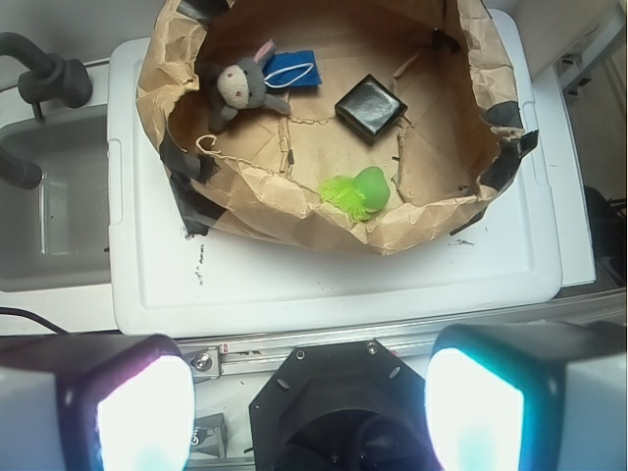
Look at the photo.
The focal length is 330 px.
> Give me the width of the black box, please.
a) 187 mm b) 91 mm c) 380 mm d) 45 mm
d
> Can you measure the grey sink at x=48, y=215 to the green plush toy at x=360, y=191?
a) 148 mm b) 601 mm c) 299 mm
c
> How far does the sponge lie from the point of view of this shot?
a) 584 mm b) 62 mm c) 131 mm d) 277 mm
d
